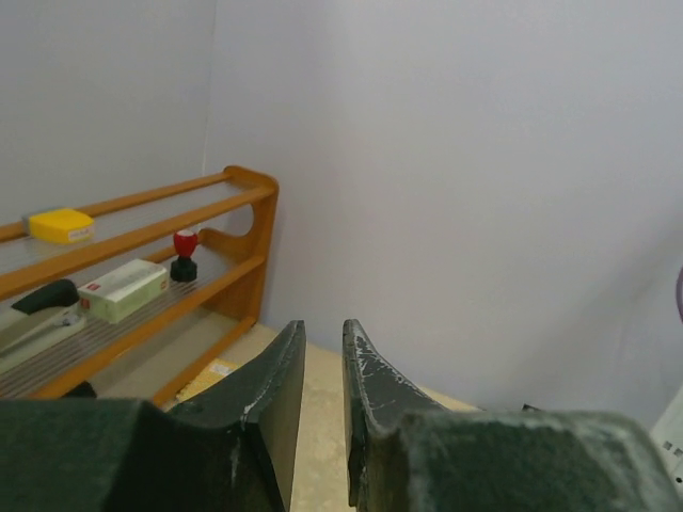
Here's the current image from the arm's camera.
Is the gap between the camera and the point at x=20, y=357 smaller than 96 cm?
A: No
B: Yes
B
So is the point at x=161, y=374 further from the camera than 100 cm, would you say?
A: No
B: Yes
A
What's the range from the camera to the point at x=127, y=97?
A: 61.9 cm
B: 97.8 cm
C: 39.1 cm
A
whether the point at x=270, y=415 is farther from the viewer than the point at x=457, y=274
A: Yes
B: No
B
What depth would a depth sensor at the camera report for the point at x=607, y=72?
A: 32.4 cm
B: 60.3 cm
B
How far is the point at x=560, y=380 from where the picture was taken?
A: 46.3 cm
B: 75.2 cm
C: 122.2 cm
B
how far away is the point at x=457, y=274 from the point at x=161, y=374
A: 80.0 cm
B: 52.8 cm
B
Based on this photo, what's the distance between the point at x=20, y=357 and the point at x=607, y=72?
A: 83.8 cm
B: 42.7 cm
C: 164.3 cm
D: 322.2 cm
A
